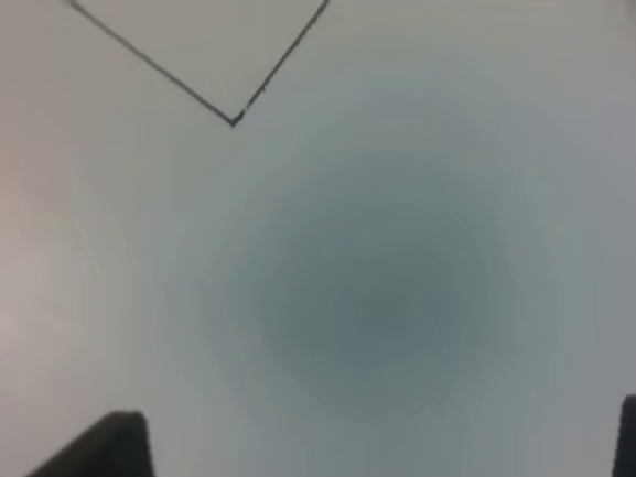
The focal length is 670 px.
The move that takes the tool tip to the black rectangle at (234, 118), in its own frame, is 0.061 metres left, 0.005 metres up and 0.280 metres forward.
